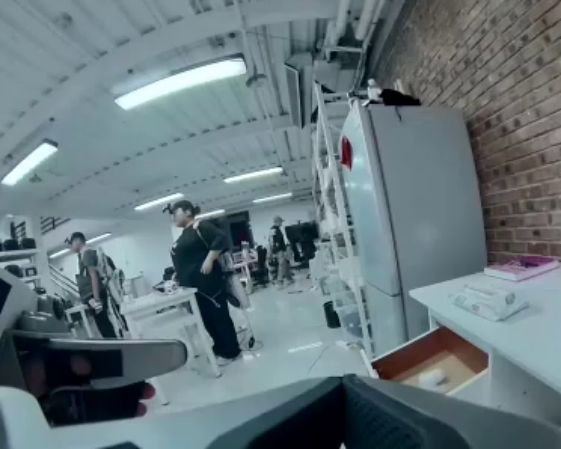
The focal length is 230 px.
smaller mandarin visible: False.
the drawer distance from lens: 0.6 metres.
